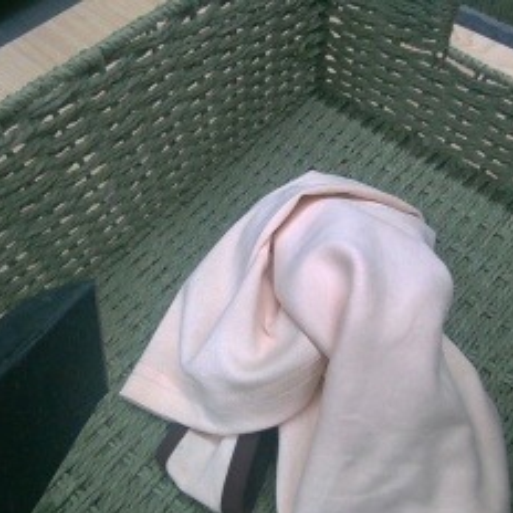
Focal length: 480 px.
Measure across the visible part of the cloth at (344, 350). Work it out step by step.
Physical size: about 15.2 cm
Opposite edges: (147, 348), (461, 352)
Apparent size = sqrt((461 - 147)^2 + (352 - 348)^2) = 314 px
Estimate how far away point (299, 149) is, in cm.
32.4
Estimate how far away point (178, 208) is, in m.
0.30
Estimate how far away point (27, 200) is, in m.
0.21
